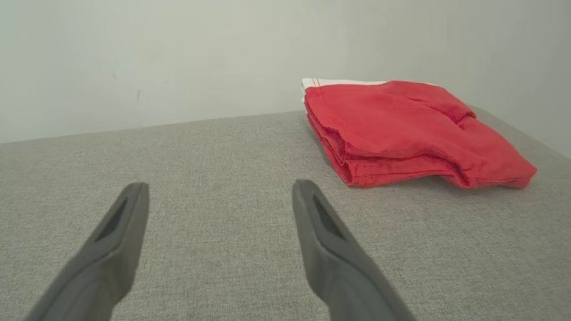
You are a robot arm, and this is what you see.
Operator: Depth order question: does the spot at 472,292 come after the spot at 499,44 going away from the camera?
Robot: Nope.
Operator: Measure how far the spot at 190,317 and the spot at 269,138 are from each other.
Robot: 0.229 meters.
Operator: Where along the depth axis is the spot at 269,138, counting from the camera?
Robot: 0.387 meters.
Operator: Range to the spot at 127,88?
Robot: 0.572 meters.
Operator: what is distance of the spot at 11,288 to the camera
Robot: 0.198 meters.
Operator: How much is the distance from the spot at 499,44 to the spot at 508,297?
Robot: 0.551 meters.
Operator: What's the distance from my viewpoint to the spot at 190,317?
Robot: 0.191 meters.
